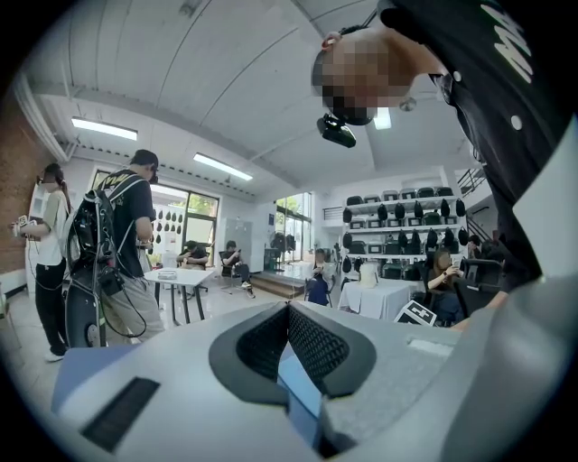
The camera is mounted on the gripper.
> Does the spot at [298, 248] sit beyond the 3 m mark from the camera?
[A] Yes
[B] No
A
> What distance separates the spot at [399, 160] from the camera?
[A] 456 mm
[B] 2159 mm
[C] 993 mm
B
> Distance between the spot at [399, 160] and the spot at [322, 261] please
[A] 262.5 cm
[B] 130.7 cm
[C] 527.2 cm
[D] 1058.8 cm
A
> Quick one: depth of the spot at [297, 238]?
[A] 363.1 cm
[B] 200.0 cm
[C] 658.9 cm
C
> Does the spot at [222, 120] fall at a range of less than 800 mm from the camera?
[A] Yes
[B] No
B
